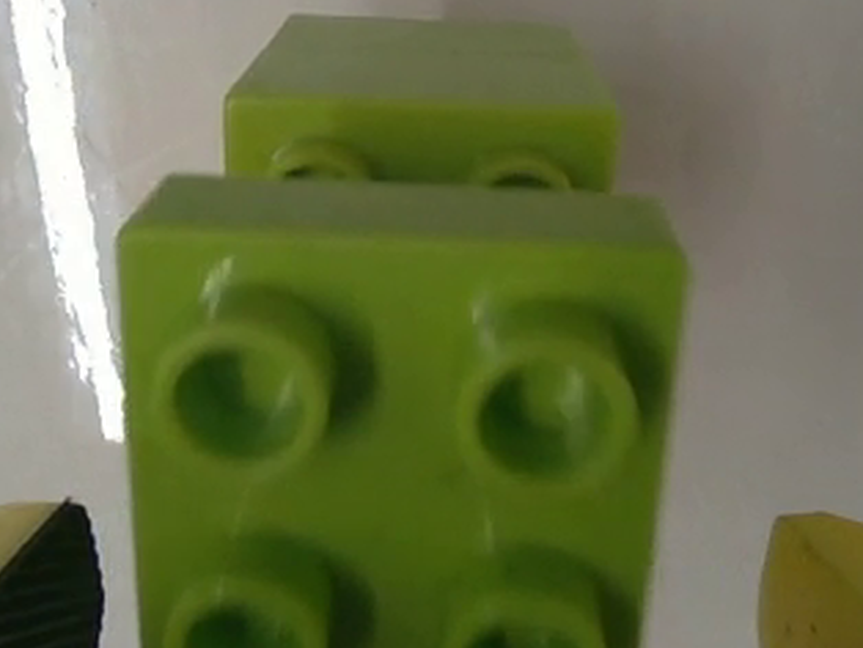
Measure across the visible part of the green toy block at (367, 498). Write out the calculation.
Real span ≈ 3.1 cm
Endpoints: (133, 498), (658, 498)
Apparent span = 658 - 133 = 525 px
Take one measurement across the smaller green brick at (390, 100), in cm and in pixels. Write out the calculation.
Real span ≈ 3.1 cm
Endpoints: (229, 94), (617, 109)
Apparent span = sqrt((617 - 229)^2 + (109 - 94)^2) = 388 px
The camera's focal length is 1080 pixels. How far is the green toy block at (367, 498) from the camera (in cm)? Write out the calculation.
Distance = focal length * real span / apparent span = 1080 * 3.1 / 525 = 6.4 cm
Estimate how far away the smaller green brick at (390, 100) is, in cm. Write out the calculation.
Distance = focal length * real span / apparent span = 1080 * 3.1 / 388 = 8.6 cm
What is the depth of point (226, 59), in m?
0.16
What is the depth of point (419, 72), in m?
0.10
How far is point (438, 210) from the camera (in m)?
0.06
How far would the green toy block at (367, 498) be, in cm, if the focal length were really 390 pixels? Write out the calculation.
Distance = focal length * real span / apparent span = 390 * 3.1 / 525 = 2.3 cm
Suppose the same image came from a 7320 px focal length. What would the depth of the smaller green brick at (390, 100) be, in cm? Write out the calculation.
Distance = focal length * real span / apparent span = 7320 * 3.1 / 388 = 58.5 cm
